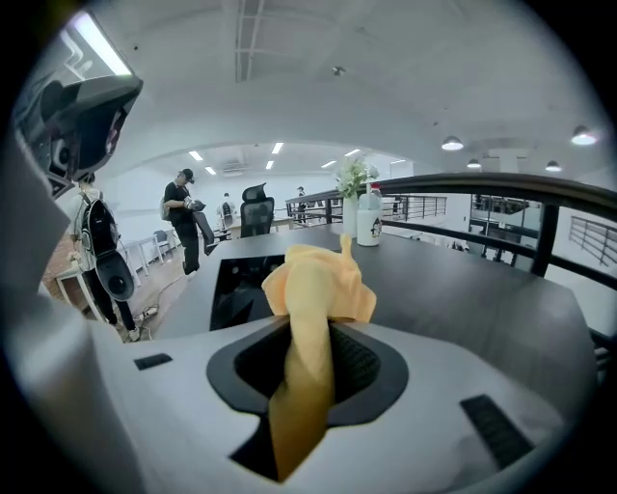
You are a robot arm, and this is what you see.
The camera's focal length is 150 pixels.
[INFO] Euclidean the spot at (268, 215)–the spot at (415, 140) (feet): 15.5
[INFO] the spot at (378, 206) to the spot at (198, 149) dist (feet): 9.9
[INFO] the spot at (268, 215) camera range (feet): 4.2
[INFO] the spot at (201, 323) depth estimate (feet): 0.6
[INFO] the spot at (195, 150) camera distance (feet): 6.2
[INFO] the spot at (415, 140) distance to camera (feet): 10.2
[INFO] camera depth of the spot at (378, 206) (feet): 1.5
